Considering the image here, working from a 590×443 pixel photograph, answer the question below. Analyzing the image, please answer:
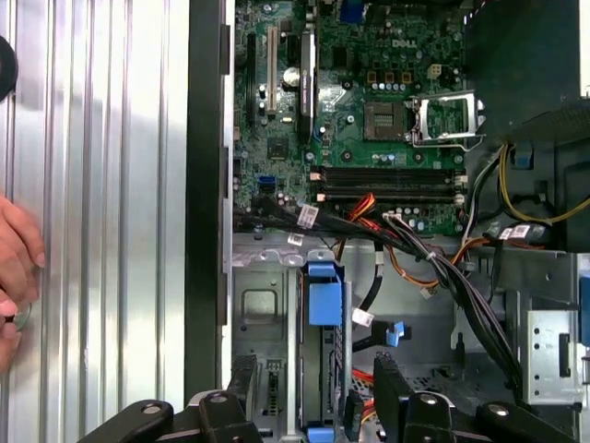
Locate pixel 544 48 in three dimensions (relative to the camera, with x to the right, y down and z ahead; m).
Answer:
(0.194, -0.137, 0.280)

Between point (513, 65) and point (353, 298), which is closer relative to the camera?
point (513, 65)

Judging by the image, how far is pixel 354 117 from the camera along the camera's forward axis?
37.7 centimetres

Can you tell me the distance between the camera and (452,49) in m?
0.383

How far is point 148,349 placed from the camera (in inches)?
14.93

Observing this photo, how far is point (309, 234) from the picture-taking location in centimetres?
31.2

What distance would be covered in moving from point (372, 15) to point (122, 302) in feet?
1.290

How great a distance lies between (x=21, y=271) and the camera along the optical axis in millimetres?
347

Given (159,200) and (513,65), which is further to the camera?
(159,200)

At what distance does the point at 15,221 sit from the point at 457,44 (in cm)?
48.6

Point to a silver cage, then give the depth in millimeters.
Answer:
(264, 309), 382 millimeters

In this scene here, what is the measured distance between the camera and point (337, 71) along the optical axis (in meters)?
0.377

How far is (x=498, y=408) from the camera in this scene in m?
0.104

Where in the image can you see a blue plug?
(395, 334)

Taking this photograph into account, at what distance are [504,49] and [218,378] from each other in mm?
359

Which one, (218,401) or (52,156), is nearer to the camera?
(218,401)

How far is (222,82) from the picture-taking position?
0.220m

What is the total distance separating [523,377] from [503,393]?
0.092 m

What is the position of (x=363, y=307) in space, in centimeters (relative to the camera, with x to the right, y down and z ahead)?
(6.8, 7.9, 35.1)
